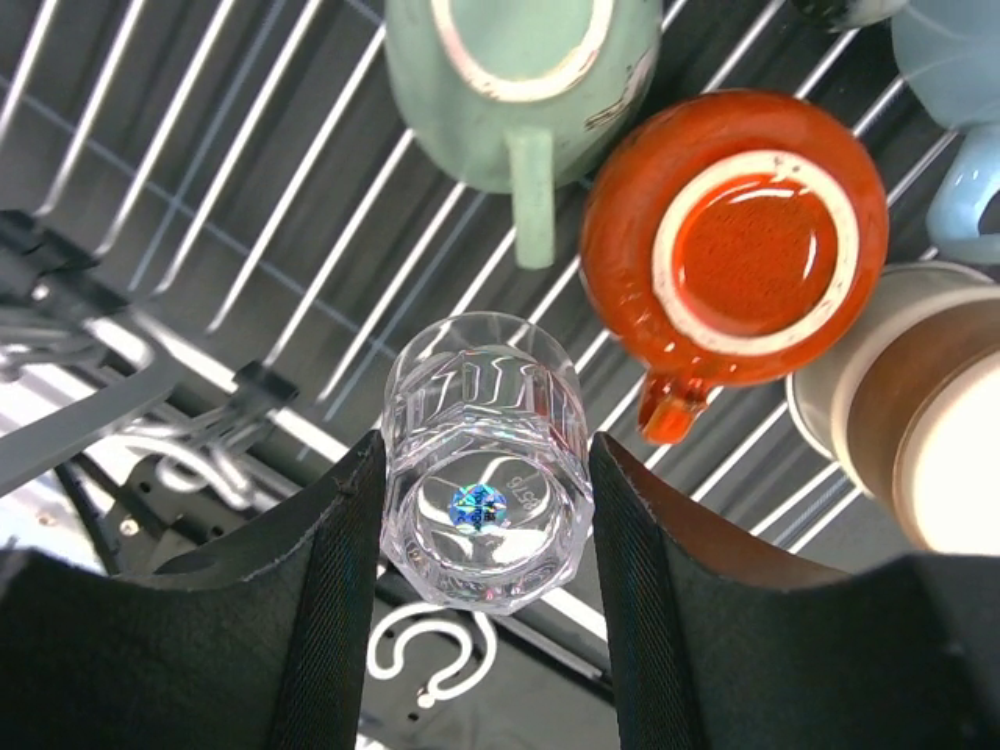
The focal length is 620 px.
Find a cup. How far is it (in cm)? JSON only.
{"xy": [485, 428], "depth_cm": 13.6}
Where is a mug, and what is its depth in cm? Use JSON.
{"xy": [735, 241], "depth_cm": 15.1}
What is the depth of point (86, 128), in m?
0.25
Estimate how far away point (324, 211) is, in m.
0.26
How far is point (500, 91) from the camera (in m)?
0.14
